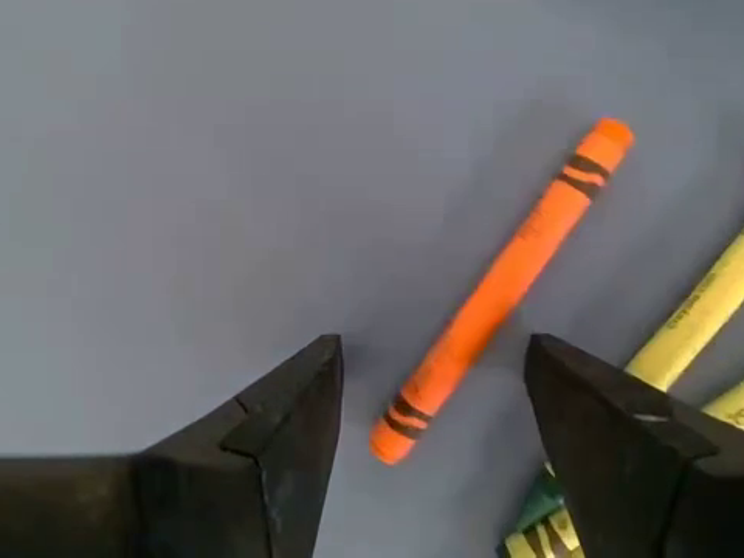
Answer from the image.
### What is the length of the orange crayon at pixel (560, 208) at its widest or tallest, whichever is longer?
About 0.086 metres.

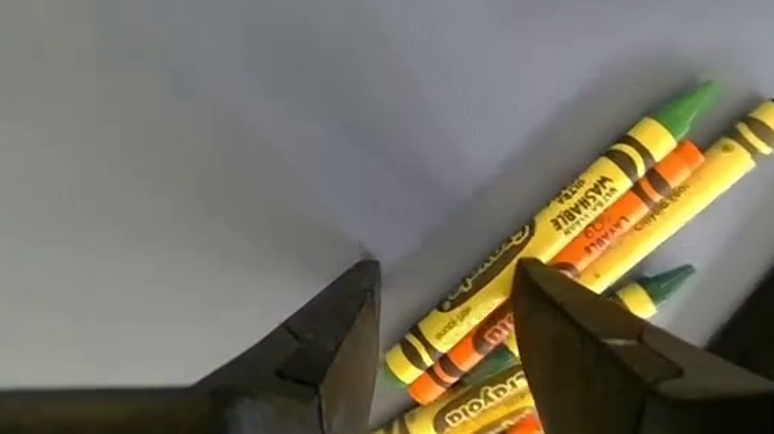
### What is the length of the yellow crayon at pixel (649, 141) at its widest or tallest, whichever is longer?
About 0.088 metres.

